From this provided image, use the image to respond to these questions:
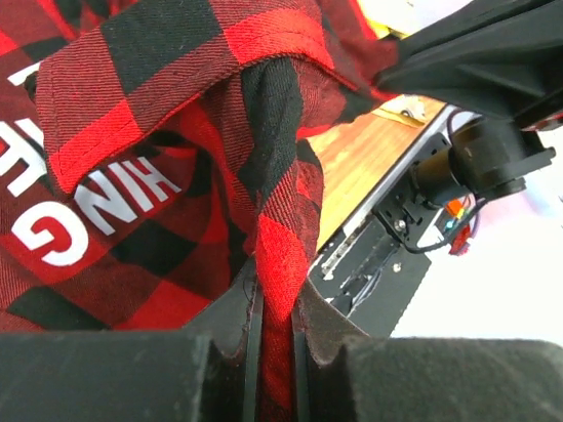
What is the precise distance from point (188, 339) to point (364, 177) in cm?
46.2

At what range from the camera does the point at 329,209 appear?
43.8 centimetres

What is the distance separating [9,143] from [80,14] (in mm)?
129

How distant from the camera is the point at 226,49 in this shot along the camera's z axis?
0.404ft

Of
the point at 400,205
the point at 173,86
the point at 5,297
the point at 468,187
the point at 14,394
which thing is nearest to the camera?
the point at 14,394

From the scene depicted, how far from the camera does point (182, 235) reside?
240mm

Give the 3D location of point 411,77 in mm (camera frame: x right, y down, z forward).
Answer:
(60, -62, 186)

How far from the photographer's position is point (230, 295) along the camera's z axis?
0.344 ft

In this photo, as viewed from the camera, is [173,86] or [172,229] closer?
[173,86]

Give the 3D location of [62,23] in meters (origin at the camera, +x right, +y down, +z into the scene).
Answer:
(-0.158, -0.135, 0.287)

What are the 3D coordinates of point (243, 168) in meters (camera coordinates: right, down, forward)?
(-0.013, -0.014, 0.136)

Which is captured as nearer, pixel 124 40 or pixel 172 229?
pixel 124 40

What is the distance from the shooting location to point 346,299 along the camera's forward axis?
0.408 m

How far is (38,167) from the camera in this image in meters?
0.227

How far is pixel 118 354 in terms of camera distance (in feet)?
0.106

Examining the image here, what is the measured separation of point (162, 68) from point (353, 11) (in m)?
0.103

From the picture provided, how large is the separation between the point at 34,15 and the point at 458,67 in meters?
0.280

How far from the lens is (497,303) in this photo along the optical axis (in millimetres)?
538

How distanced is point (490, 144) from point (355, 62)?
0.284 meters

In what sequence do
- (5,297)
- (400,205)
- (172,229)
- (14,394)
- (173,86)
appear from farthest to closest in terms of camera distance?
1. (400,205)
2. (172,229)
3. (5,297)
4. (173,86)
5. (14,394)

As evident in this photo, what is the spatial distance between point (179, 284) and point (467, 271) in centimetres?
42.5

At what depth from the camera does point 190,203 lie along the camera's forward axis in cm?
24.6

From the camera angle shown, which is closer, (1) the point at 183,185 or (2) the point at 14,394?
(2) the point at 14,394
